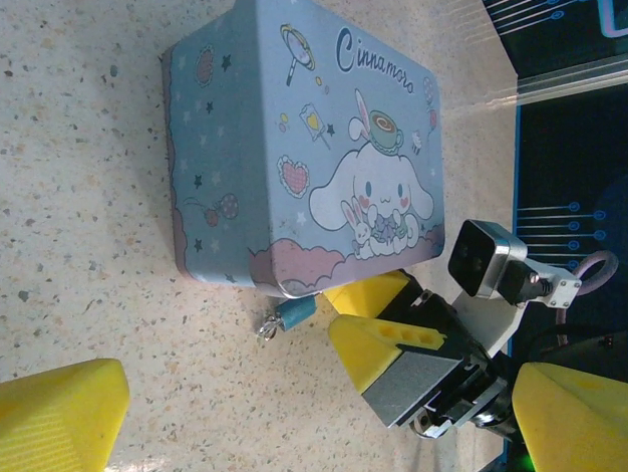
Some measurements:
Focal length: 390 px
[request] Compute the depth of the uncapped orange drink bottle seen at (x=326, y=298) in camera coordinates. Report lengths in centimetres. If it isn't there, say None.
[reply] None
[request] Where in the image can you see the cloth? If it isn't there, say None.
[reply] None
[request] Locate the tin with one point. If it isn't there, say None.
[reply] (x=294, y=148)
